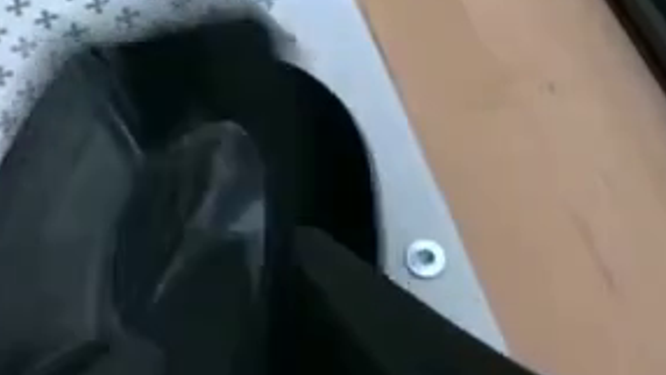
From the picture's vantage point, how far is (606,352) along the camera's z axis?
332 millimetres

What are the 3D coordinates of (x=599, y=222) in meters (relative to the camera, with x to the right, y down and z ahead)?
(0.112, 0.014, 0.355)

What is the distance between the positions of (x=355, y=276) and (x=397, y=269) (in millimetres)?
94

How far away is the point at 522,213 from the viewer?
1.172 feet

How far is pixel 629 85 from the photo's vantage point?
386 mm

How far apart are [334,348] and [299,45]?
13.8 centimetres

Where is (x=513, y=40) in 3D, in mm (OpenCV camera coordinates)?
(88, -74, 397)

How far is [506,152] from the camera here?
1.213 ft

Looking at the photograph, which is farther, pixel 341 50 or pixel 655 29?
pixel 655 29

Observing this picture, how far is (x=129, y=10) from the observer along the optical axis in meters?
0.21

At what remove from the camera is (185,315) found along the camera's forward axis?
0.08 metres

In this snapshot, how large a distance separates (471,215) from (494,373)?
291mm

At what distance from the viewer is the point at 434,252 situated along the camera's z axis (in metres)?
0.18

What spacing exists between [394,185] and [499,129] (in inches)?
7.69

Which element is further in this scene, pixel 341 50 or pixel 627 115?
pixel 627 115

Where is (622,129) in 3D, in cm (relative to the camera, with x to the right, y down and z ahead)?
(12.9, -2.8, 37.5)

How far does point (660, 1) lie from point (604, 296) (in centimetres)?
14.7

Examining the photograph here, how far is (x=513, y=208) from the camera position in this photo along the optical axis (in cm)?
35.8

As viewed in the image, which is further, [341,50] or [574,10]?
[574,10]

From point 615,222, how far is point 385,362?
12.08 inches

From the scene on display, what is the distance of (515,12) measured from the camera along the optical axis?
15.93 inches
